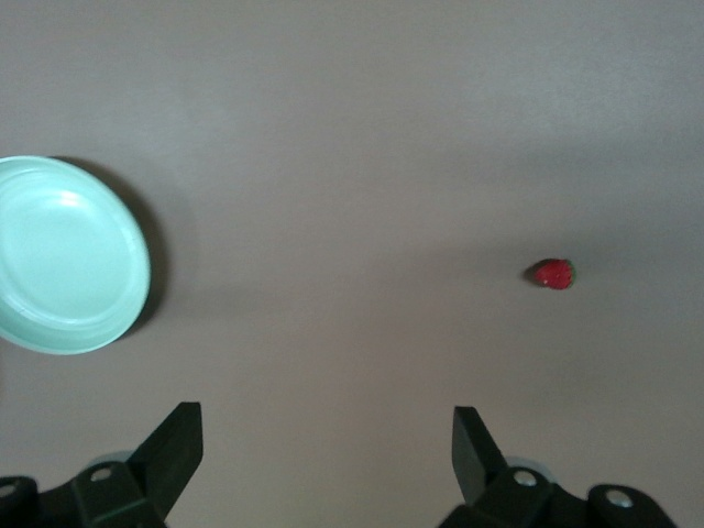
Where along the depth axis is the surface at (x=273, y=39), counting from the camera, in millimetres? The camera is 376 mm from the surface at (x=273, y=39).
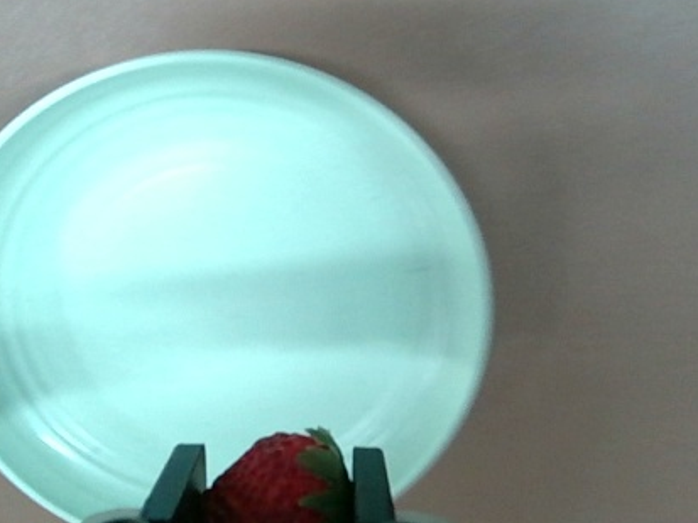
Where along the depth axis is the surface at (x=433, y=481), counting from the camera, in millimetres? The camera is 298 mm from the surface at (x=433, y=481).
